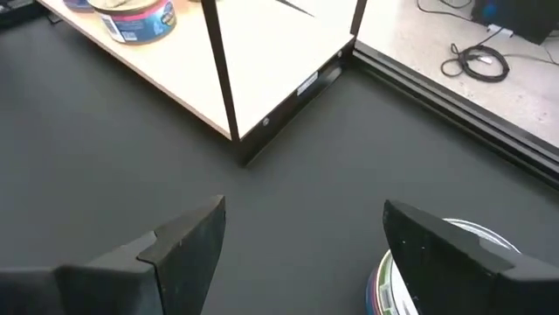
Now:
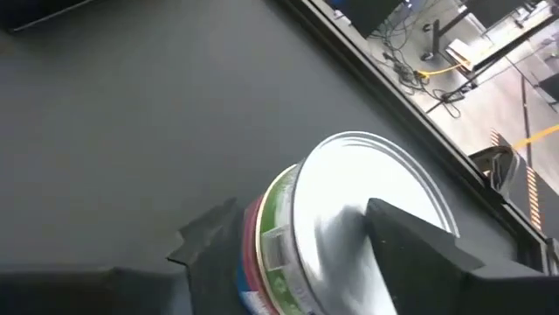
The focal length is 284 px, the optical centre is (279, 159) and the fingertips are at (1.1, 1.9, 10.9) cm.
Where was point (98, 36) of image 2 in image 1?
[285, 157]
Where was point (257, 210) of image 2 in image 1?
[376, 275]
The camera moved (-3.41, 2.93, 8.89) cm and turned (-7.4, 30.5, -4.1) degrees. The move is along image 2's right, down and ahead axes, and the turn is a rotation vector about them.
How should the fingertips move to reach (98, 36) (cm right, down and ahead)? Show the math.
In image 1: (285, 157)
Lens distortion: small
With the camera's turn undone = (285, 157) rotated by (7.4, -30.5, 4.1) degrees = (120, 111)
Disparity in y = 111 - 36 = 75 px
Pixels from centre = 111 - 159 = -48 px
Depth = (focal length × move down - pixels from centre × move ahead) / disparity = (284 × 2.93 - (-48) × 8.89) / 75 = (832.12 - (-426.72)) / 75 = 1258.84 / 75 = 16.8 cm
Right of the camera ≈ -10.8 cm
Down from the camera ≈ -7.4 cm
From the fingertips = (right, down, depth) - fingertips = (-10.8, -7.4, 16.8) - (1.1, 1.9, 10.9) = (-11.9, -9.3, 5.9) cm
Between the fingers? no
